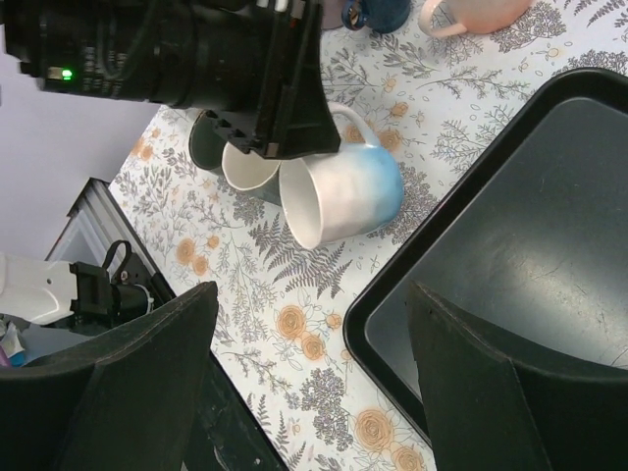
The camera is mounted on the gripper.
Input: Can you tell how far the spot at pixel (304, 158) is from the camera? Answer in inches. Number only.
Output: 12.0
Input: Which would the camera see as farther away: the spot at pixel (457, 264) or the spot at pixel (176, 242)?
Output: spot at pixel (176, 242)
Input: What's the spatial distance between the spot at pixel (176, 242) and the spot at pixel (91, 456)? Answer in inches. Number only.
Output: 21.5
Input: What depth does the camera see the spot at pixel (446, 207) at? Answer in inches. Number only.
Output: 14.7
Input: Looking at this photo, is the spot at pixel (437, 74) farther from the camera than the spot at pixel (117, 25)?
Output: Yes.
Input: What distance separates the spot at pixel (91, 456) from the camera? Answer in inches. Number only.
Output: 2.7
